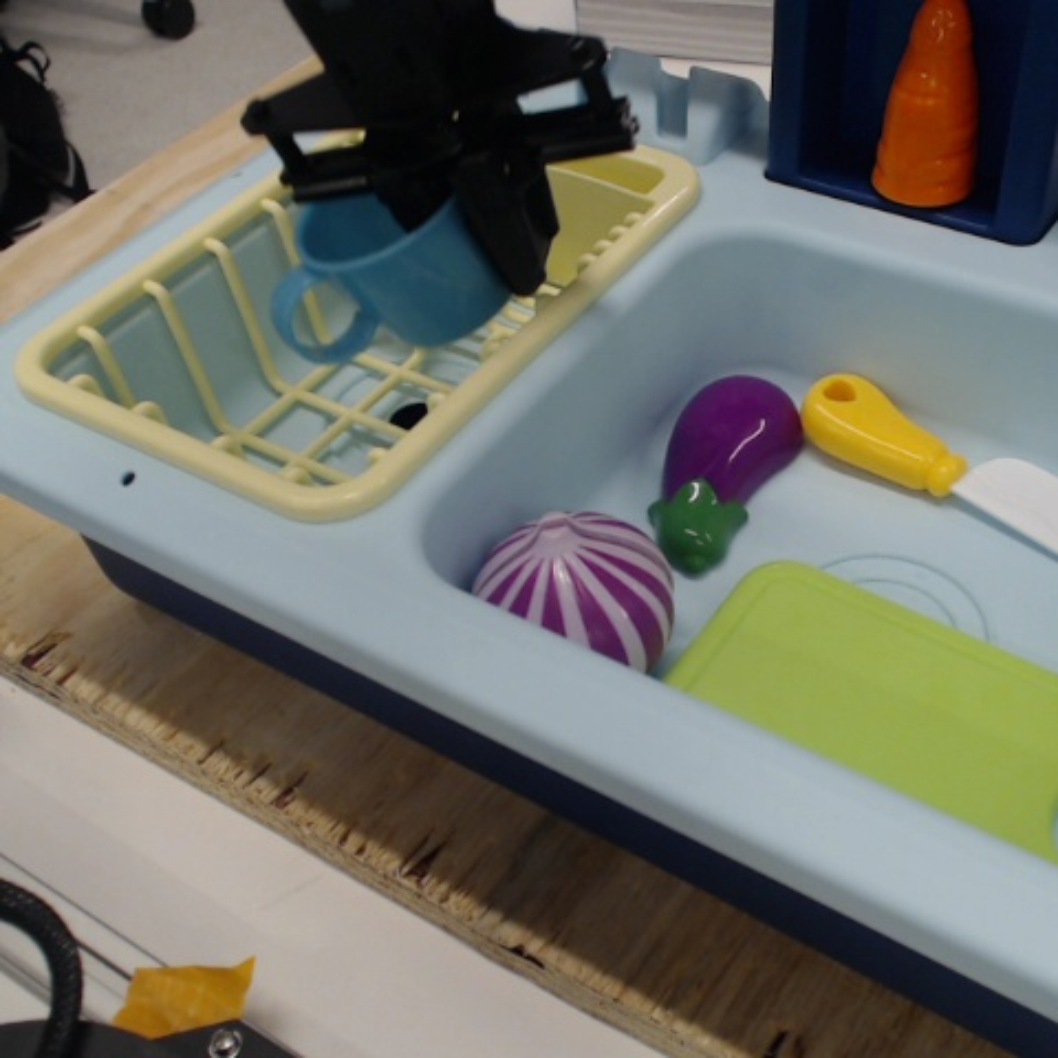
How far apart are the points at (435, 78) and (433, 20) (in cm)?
1.3
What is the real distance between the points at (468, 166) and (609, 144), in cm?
3.7
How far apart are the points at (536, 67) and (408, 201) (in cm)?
5.4
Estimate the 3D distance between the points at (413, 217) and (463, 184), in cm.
2.1
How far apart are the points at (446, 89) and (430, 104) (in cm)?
0.6
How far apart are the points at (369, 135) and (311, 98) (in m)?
0.017
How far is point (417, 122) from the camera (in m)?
0.336
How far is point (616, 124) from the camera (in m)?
0.340
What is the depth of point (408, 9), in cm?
31.5
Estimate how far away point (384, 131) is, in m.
0.355
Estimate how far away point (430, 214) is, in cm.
36.2
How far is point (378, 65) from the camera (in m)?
0.325
